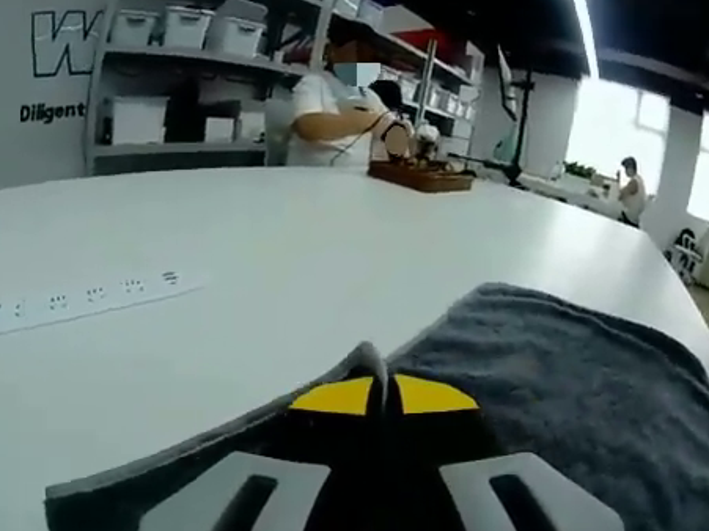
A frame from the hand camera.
<question>is the spot at pixel [458, 289] closer than 0.28 metres to the camera
1) Yes
2) No</question>
<answer>2) No</answer>
<question>does the camera sit more than 0.8 metres from the white table at [231, 249]
1) No
2) Yes</question>
<answer>1) No</answer>
<question>What's the distance to the wooden tray at [422, 176] from the camera position?
1) 0.585 metres
2) 0.965 metres</question>
<answer>2) 0.965 metres</answer>
<question>how about the spot at pixel [606, 255], is it farther than 0.3 metres from the camera
1) No
2) Yes</question>
<answer>2) Yes</answer>
<question>how about the dark grey towel at [577, 388], is it farther than 0.13 metres from the camera
1) No
2) Yes</question>
<answer>2) Yes</answer>
<question>which is nearer, the spot at pixel [165, 32] or the spot at pixel [450, 379]
1) the spot at pixel [450, 379]
2) the spot at pixel [165, 32]</question>
<answer>1) the spot at pixel [450, 379]</answer>
<question>how far away is the spot at pixel [268, 277] from the camera in this shot
1) 0.526 metres
2) 0.347 metres
3) 0.229 metres
4) 0.797 metres</question>
<answer>2) 0.347 metres</answer>
